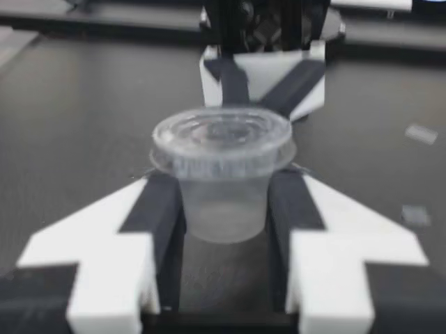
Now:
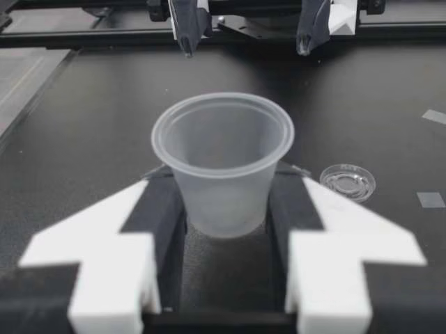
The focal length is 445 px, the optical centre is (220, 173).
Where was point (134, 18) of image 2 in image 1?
[112, 9]
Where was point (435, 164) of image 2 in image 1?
[419, 179]
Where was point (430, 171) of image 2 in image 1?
[414, 186]
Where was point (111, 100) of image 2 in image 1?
[78, 87]
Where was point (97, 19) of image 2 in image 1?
[71, 6]
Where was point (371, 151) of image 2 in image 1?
[354, 161]
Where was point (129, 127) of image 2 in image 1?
[95, 116]
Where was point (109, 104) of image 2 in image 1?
[75, 90]
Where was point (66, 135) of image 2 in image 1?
[24, 118]
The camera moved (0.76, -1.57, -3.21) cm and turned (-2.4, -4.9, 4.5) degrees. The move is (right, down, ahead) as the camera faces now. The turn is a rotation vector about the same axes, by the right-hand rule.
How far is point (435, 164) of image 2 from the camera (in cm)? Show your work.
In image 1: (419, 179)
Lens distortion: small
With the camera's turn undone = (419, 179) rotated by (2.4, 4.9, -4.5) degrees = (466, 142)
Parallax in x = 466 - 435 = 31 px
Pixels from centre = 466 - 220 = 246 px
Depth = (focal length * move right - pixels from centre * move ahead) / parallax = (445 * 0.76 - 246 * (-3.21)) / 31 = (338.2 - (-789.66)) / 31 = 1127.86 / 31 = 36.4 cm
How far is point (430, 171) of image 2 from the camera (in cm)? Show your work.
In image 1: (414, 186)
Lens distortion: small
With the camera's turn undone = (414, 186) rotated by (2.4, 4.9, -4.5) degrees = (461, 150)
Parallax in x = 461 - 430 = 31 px
Pixels from centre = 461 - 220 = 241 px
Depth = (focal length * move right - pixels from centre * move ahead) / parallax = (445 * 0.76 - 241 * (-3.21)) / 31 = (338.2 - (-773.61)) / 31 = 1111.81 / 31 = 35.9 cm
